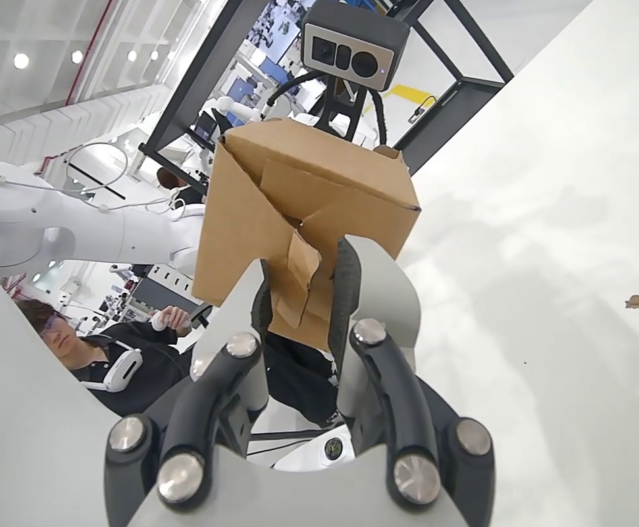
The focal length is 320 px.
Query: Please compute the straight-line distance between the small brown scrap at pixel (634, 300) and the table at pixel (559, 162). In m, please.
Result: 0.184 m
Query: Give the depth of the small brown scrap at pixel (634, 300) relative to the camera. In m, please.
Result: 0.235 m
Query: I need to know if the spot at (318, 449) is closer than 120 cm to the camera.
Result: yes
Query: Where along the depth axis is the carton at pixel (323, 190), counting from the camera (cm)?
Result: 13.2 cm
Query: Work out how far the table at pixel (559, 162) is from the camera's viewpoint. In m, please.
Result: 0.349 m
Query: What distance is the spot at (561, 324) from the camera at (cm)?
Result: 26.9 cm
